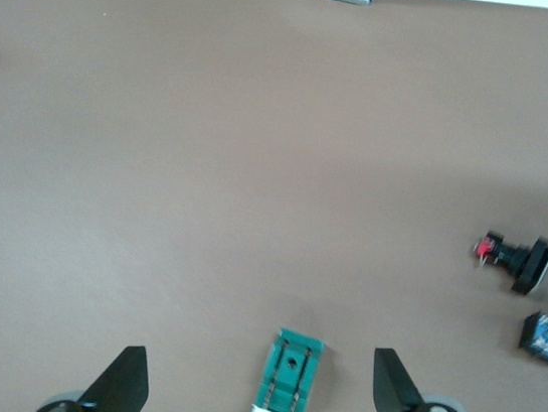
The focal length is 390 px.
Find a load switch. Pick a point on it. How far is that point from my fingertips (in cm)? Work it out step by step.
Where the fingertips would meet: pixel (260, 370), depth ≈ 16.4 cm
Load switch: pixel (282, 400), depth ≈ 33.0 cm
Forward = object depth − fingertip depth = 33.0 − 16.4 = 16.6 cm
Right of the fingertips ≈ 0.8 cm
Down from the fingertips ≈ 8.8 cm
Total distance = √(forward² + right² + down²) = √(16.6² + 0.8² + 8.8²) = 18.8 cm
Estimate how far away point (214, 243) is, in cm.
43.1
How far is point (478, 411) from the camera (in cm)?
34.7
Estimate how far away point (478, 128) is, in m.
0.472
